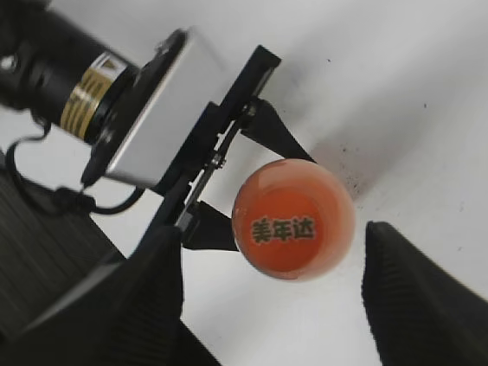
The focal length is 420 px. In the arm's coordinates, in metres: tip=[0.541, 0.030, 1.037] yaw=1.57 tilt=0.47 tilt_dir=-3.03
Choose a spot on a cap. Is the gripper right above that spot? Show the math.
Cap: at (293, 220)
Going straight down, the gripper lands at: (277, 243)
Error right in the image ~ 0.006 m
Error up in the image ~ 0.008 m
Image right, in the arm's axes = (cos(yaw), sin(yaw)) = (cos(1.57), sin(1.57)) = (0.001, 1.000)
Image up, in the arm's axes = (-sin(yaw), cos(yaw)) = (-1.000, 0.001)
Move = error right * image right + error up * image up = 0.006 * (0.001, 1.000) + 0.008 * (-1.000, 0.001) = (-0.008, 0.006) m
Goal = tip + move = (0.541, 0.030) + (-0.008, 0.006) = (0.533, 0.036) m
Length of the move = sqrt((-0.008)**2 + 0.006**2) = 0.010 m
Lined up (within 0.02 m)? 0.010 < 0.02, so yes
